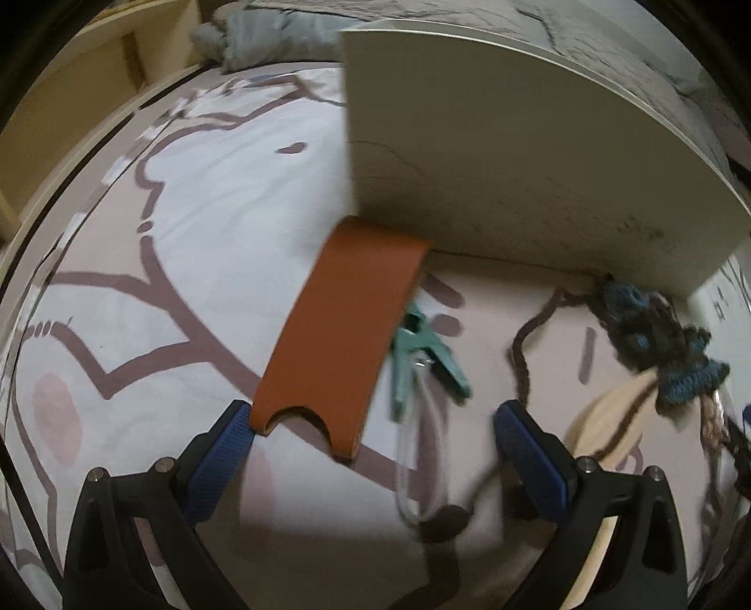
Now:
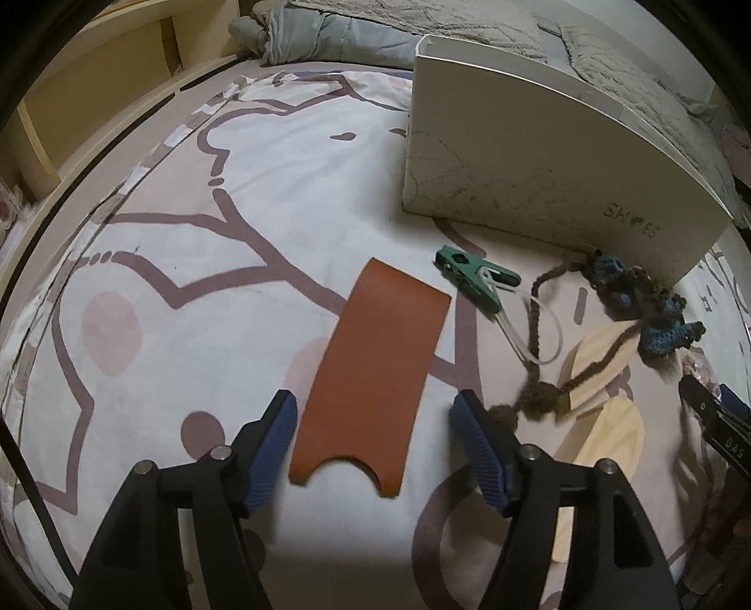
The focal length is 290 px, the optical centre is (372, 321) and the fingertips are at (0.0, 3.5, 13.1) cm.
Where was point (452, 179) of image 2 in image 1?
[416, 199]
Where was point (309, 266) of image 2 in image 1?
[232, 340]
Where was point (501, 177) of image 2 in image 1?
[482, 191]
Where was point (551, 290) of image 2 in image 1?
[550, 336]
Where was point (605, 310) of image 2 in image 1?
[617, 355]
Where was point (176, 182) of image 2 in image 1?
[109, 231]
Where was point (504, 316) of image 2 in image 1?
[478, 400]
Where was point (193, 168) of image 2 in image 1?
[126, 211]
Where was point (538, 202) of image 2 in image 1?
[533, 222]
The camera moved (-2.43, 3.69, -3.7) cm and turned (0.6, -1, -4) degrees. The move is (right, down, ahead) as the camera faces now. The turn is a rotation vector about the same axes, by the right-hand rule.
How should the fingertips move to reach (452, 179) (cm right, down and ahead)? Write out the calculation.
Same point in image 1: (416, 199)
Lens distortion: too large to triangulate
Depth by eye ≈ 16.2 cm
Right of the camera ≈ 5.0 cm
Down from the camera ≈ -9.0 cm
Offset = (right, down, depth) - fingertips = (5.0, -9.0, 16.2) - (0.0, 3.5, 13.1) = (5.0, -12.5, 3.1) cm
Between the fingers? no
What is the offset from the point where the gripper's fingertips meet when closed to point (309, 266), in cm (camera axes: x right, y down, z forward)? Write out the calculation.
Same point in image 1: (232, 340)
Lens distortion: too large to triangulate
Depth by eye ≈ 15.6 cm
Right of the camera = (x - centre x) · depth / focal length = (309 - 372) · 15.6 / 290 = -3.4 cm
Down from the camera = (y - centre y) · depth / focal length = (266 - 321) · 15.6 / 290 = -3.0 cm
Offset = (right, down, depth) - fingertips = (-3.4, -3.0, 15.6) - (0.0, 3.5, 13.1) = (-3.4, -6.5, 2.5) cm
Between the fingers? no
